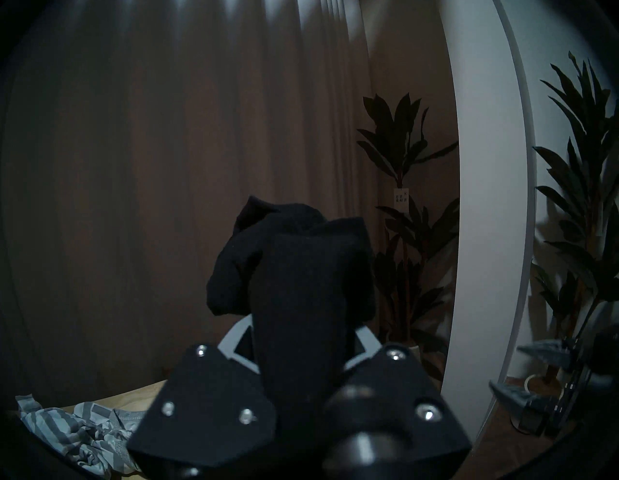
Comparing the point at x=426, y=40 with the point at x=101, y=196, the nearer to the camera is the point at x=101, y=196.
The estimated distance from the point at x=84, y=315 to the point at x=101, y=196 is 41.8 centimeters.
The point at x=426, y=47 and the point at x=426, y=40 sit about 5.3 centimeters from each other.
Between the point at x=84, y=315 and the point at x=426, y=47, the lens is nearest to the point at x=84, y=315.
From where the picture was taken, the point at x=173, y=355 is about 90.3 centimeters away.
The image puts the point at x=288, y=11 at a depth of 102.4 centimeters.
The camera depth at the point at x=480, y=125 is 64.9 centimeters.
The real-world distance between the point at x=173, y=355 and the point at x=288, y=11 is approximately 172.1 centimeters.
